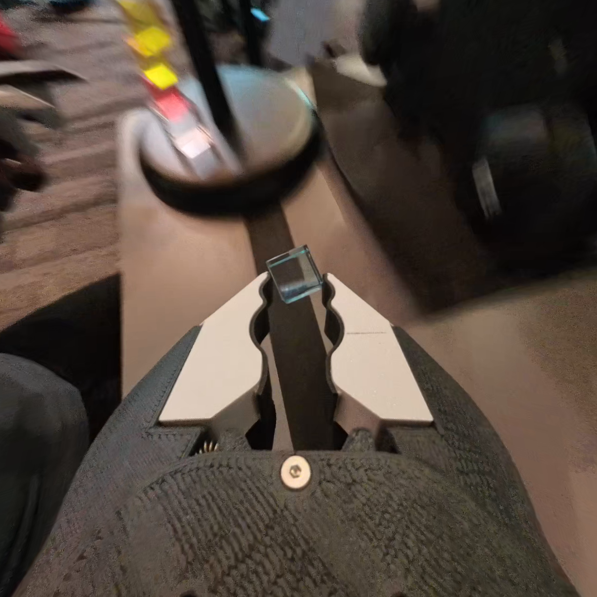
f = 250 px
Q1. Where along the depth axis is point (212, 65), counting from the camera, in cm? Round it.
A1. 26 centimetres

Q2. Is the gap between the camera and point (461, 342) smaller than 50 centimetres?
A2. yes

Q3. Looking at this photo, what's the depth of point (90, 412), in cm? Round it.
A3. 32 centimetres

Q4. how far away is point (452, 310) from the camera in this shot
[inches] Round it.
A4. 9 inches

